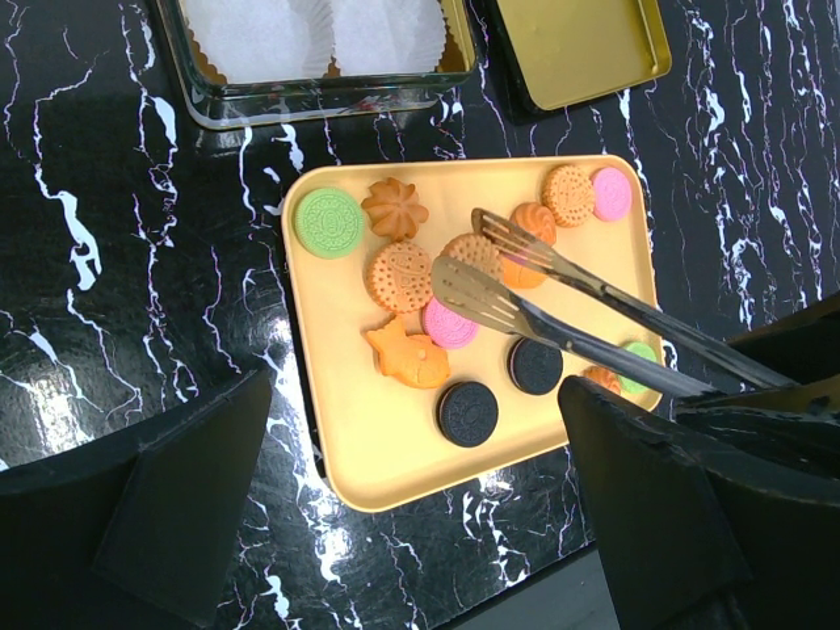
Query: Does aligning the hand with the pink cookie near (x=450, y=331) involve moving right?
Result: yes
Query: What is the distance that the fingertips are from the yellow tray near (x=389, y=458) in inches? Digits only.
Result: 8.2
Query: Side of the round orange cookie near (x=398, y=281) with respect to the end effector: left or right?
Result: left
